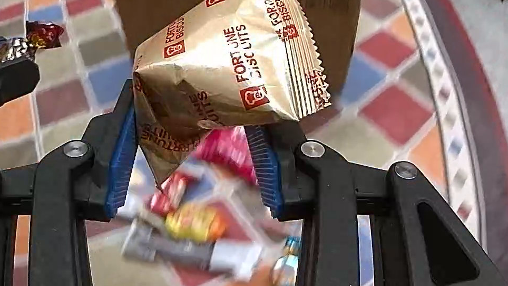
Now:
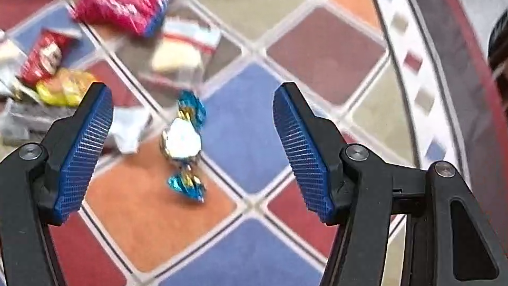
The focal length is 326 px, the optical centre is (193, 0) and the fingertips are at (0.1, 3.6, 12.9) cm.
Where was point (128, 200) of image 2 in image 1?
out of view
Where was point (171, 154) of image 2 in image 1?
[277, 282]
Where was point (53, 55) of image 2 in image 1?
[180, 190]
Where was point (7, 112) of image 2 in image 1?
[131, 232]
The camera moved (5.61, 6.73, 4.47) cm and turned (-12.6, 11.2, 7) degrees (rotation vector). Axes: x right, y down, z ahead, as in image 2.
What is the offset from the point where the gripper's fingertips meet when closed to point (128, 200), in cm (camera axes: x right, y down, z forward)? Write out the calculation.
Match in image 1: out of view, so can't triangulate
Depth by eye ≈ 15.5 cm
Right of the camera ≈ -3.6 cm
Down from the camera ≈ 11.2 cm
From the fingertips = (right, down, depth) − fingertips = (-3.6, 11.2, 15.5) − (0.1, 3.6, 12.9) = (-3.7, 7.6, 2.6) cm
Between the fingers? no
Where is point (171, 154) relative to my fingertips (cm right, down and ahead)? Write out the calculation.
Match in image 1: (277, 282)
Lens distortion: too large to triangulate
Depth by eye ≈ 16.0 cm
Right of the camera ≈ -1.2 cm
Down from the camera ≈ 8.2 cm
From the fingertips = (right, down, depth) − fingertips = (-1.2, 8.2, 16.0) − (0.1, 3.6, 12.9) = (-1.3, 4.6, 3.1) cm
Between the fingers? no
